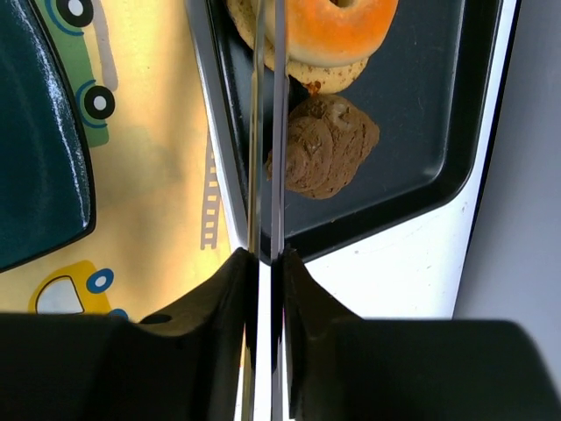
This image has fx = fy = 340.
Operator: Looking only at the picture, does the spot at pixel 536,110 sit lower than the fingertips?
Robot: no
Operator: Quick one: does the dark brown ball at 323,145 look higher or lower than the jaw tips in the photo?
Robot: higher
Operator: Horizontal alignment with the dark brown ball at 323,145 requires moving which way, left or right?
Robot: right
